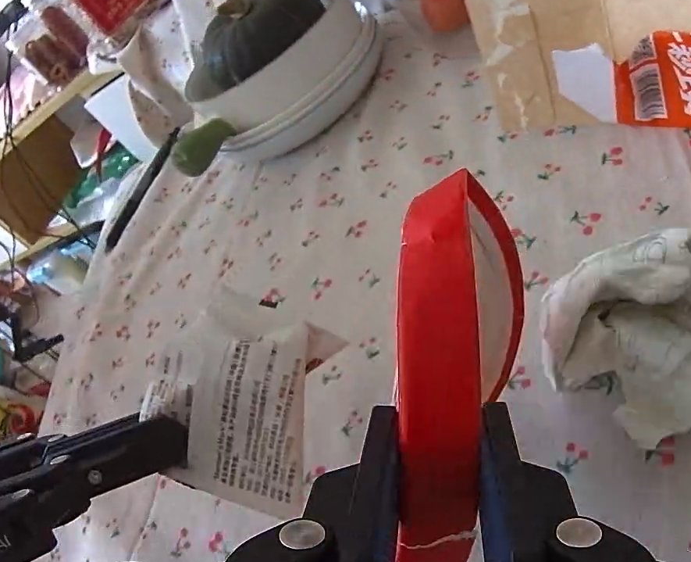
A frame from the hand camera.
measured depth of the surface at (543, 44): 9.0 in
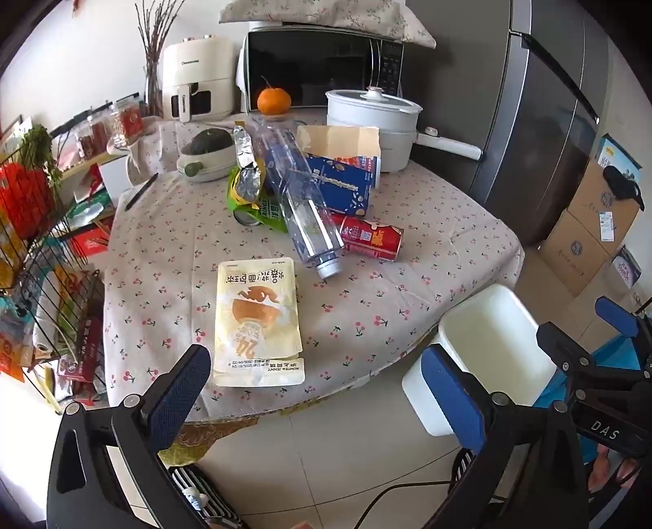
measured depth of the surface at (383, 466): 15.7 in
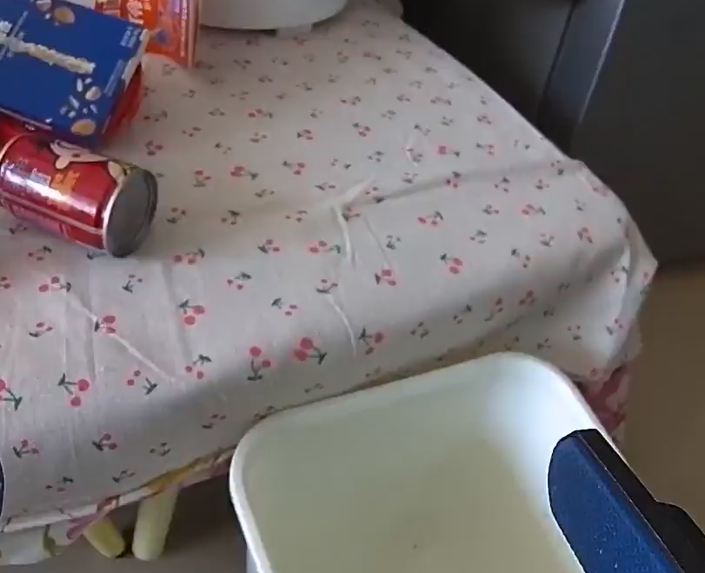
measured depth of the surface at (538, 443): 15.9 in
